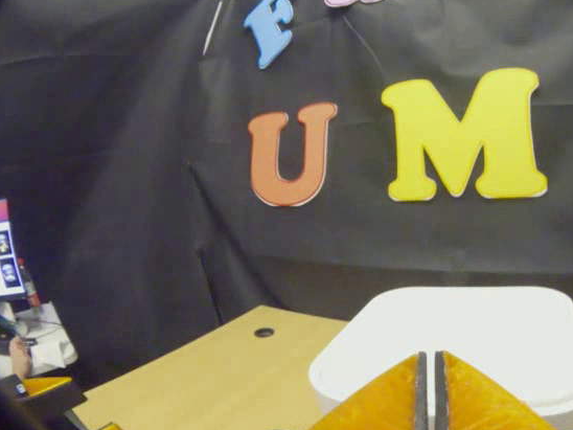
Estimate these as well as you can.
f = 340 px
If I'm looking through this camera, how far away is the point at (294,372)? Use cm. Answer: 64.9 cm
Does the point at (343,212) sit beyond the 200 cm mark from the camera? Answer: no
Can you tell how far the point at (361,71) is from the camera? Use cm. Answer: 75.0 cm
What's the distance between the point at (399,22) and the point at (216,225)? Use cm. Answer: 87.5 cm
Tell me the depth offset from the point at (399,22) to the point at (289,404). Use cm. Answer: -11.9 cm
